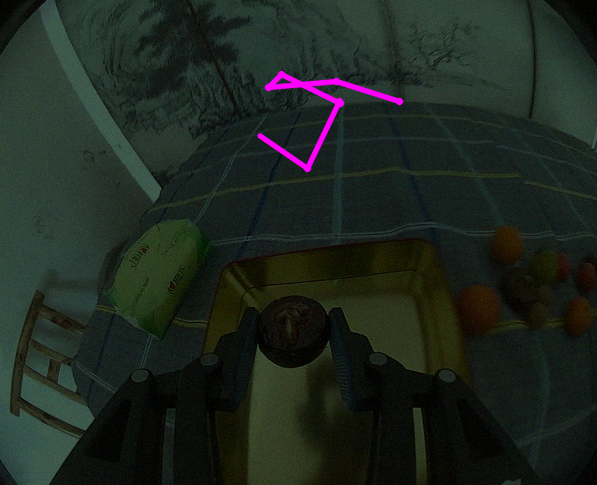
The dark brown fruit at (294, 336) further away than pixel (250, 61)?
nope
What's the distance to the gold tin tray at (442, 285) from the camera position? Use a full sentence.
The estimated depth of the gold tin tray at (442, 285) from the camera is 14.2 centimeters.
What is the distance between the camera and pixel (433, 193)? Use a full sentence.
The distance between the camera and pixel (433, 193) comes out to 25.5 centimeters.
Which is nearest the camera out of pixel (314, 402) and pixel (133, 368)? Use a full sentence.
Comparing pixel (314, 402) with pixel (133, 368), the nearer to the camera is pixel (314, 402).
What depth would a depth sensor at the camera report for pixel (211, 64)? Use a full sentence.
The depth of pixel (211, 64) is 51.8 centimeters.
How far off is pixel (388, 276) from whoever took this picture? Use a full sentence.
The distance between the camera and pixel (388, 276) comes out to 20.2 centimeters.
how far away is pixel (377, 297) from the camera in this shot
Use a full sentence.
Pixel (377, 297) lies at roughly 19.4 centimeters from the camera.
